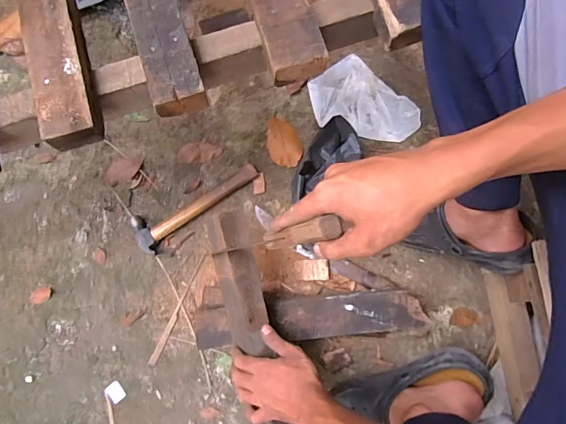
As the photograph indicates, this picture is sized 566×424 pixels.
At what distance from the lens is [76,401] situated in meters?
0.680

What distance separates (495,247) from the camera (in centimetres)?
61.0

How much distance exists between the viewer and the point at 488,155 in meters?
0.288

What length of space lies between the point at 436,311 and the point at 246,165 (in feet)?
1.426

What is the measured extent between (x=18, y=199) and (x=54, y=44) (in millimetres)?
393

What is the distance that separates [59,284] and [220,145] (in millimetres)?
382

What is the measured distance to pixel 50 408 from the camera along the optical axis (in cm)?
67.7

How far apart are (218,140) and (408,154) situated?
0.535 meters

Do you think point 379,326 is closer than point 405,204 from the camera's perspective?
No

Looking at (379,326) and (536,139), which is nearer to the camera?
(536,139)

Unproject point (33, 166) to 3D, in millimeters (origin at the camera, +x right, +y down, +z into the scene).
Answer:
(-457, -84, 750)

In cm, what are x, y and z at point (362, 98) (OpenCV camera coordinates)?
(15.8, -22.5, 81.1)

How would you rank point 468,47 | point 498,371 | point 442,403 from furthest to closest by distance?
point 498,371 → point 442,403 → point 468,47

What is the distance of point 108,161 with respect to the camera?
0.762 m

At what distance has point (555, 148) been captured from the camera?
29.0 centimetres

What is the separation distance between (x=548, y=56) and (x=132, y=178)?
0.660 metres

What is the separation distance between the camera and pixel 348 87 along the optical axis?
0.809m

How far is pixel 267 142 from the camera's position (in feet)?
2.568

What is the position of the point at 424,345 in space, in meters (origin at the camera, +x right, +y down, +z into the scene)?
(0.244, 0.232, 0.708)

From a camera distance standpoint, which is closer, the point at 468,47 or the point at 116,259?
the point at 468,47

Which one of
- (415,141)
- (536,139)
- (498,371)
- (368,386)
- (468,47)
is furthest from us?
(415,141)

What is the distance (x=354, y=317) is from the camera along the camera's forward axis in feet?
2.079

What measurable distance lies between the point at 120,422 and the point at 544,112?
73.4cm
